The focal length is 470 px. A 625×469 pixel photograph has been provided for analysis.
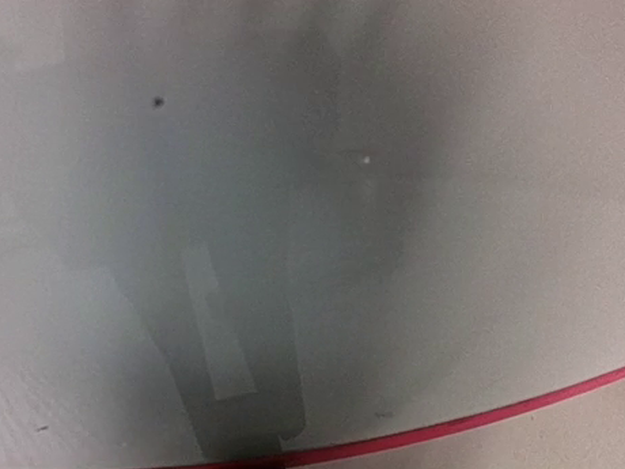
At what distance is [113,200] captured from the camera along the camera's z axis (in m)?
0.090

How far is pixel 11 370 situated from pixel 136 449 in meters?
0.035

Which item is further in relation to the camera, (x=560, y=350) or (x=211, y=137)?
(x=560, y=350)

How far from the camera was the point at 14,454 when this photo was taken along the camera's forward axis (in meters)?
0.089

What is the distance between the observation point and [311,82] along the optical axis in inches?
3.62

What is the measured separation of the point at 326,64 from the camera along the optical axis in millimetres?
92

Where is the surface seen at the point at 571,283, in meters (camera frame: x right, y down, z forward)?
(0.072, 0.013, 0.116)

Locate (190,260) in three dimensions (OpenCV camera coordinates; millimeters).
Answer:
(-25, 5, 95)

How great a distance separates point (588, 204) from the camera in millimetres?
114

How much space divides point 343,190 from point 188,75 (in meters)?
0.040

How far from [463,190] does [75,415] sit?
10.5 cm

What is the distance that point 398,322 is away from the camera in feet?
0.350

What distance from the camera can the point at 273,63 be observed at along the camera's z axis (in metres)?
0.090

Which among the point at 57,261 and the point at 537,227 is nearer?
the point at 57,261

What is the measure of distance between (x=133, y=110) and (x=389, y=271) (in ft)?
0.212

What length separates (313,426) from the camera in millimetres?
108

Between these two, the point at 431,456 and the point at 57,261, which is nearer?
the point at 57,261

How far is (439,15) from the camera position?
9.6 cm

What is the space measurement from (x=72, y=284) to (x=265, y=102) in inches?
2.21

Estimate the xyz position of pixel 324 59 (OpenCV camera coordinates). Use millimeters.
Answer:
(3, -36, 92)

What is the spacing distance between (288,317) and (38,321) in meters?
0.056
